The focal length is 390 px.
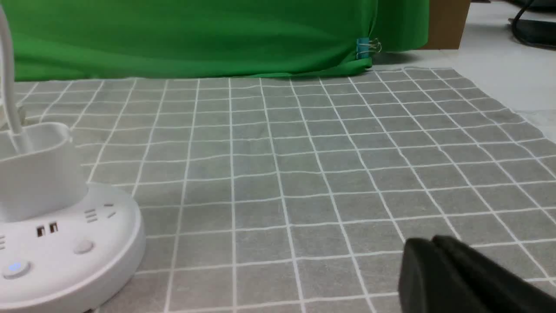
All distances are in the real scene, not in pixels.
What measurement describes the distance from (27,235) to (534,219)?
1.423ft

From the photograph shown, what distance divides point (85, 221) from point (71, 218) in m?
0.012

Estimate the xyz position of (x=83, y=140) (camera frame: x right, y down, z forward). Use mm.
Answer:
(-230, -25, 469)

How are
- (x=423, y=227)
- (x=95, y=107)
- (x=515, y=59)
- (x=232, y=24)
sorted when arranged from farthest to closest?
(x=515, y=59) > (x=232, y=24) > (x=95, y=107) > (x=423, y=227)

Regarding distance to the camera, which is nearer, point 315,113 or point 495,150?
point 495,150

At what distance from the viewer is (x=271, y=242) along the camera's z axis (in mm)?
338

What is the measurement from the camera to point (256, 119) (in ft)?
1.721

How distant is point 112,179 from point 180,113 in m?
0.159

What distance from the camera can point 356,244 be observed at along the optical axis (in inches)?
13.32

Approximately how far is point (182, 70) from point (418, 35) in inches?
15.92

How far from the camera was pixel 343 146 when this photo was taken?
0.472 m

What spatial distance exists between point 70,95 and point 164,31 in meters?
0.168

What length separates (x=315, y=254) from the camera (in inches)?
12.86

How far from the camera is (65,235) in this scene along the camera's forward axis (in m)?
0.295

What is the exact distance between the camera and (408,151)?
464 millimetres

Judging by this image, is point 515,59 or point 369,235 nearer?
point 369,235

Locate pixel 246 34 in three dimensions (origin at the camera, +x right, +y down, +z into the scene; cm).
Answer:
(-4.9, -20.0, 62.1)

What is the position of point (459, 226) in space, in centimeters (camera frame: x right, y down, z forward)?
(16.6, 5.9, 36.0)

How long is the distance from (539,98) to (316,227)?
0.454 m

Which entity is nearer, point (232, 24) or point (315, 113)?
point (315, 113)

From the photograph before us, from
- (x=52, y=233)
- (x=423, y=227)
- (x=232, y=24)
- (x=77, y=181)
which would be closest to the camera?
(x=52, y=233)

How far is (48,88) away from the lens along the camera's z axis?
0.592 meters

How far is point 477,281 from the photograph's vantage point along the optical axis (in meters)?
0.095
